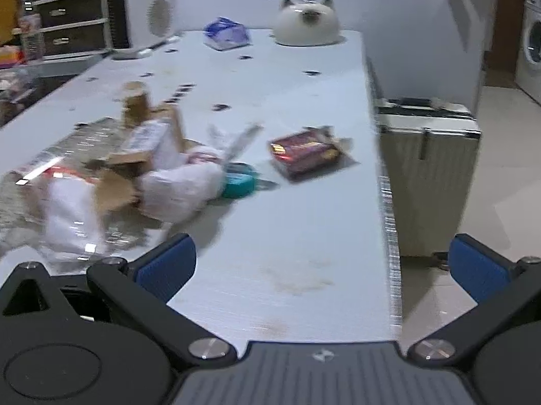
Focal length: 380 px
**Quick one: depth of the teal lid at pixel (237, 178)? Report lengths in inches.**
Close to 16.2 inches.

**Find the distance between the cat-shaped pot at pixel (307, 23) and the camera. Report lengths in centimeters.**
Roughly 92.9 centimeters from the viewpoint.

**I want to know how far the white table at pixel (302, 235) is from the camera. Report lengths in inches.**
14.1 inches or so.

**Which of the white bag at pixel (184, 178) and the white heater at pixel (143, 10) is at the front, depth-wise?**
Should be the white bag.

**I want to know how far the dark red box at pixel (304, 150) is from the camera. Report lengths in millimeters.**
453 millimeters, roughly.

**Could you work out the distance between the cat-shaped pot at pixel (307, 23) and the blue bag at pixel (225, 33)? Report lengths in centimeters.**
approx 21.1 centimeters

